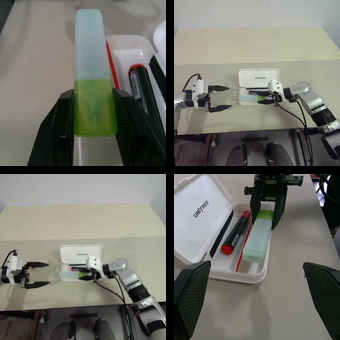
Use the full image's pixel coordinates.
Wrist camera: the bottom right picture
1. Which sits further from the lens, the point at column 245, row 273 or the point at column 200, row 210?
The point at column 200, row 210 lies farther out.
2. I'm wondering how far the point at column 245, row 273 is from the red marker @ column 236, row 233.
Somewhere around 0.087 meters.
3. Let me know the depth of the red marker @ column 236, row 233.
Close to 0.239 meters.
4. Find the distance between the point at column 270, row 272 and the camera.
It's 0.203 meters away.
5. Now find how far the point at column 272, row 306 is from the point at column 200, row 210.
My estimate is 0.189 meters.
